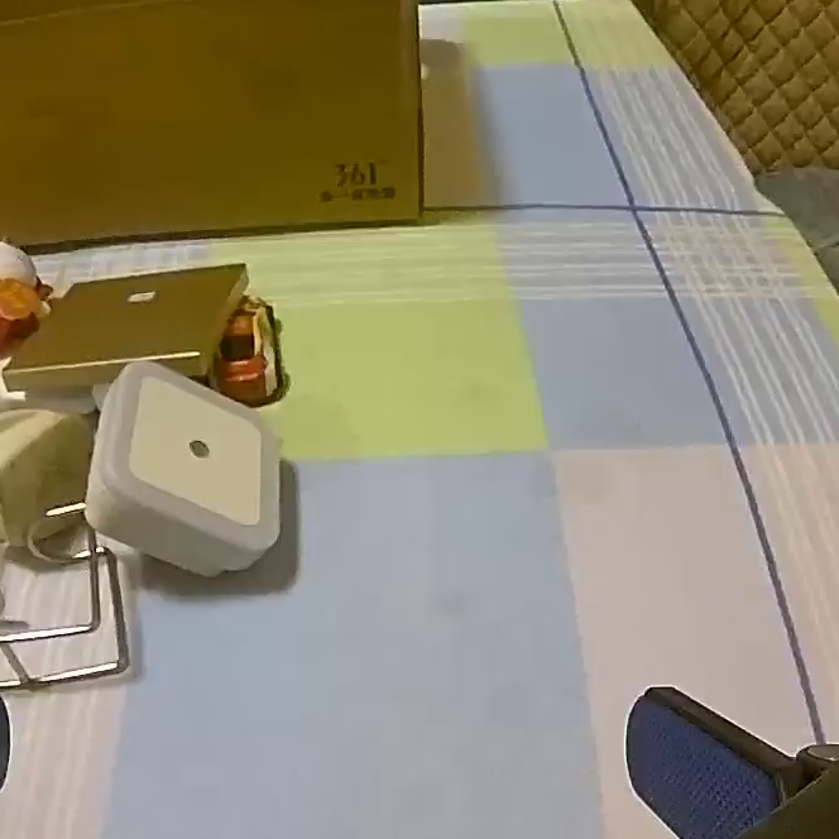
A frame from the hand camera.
1. If the image were cropped to keep only x < width / 2, would the part of the brown cardboard box seen at (211,57) be cut out?
[A] no [B] yes
[A] no
2. Two boxes are each made to snugly fit one item, the small white box seen at (183,479) or the brown cardboard box seen at (211,57). Which box is made for the small white box seen at (183,479), the smaller box or the bigger box?
[A] the smaller box [B] the bigger box
[A] the smaller box
3. Should a claim that the small white box seen at (183,479) takes up more space than the brown cardboard box seen at (211,57) be corrected?
[A] yes [B] no
[A] yes
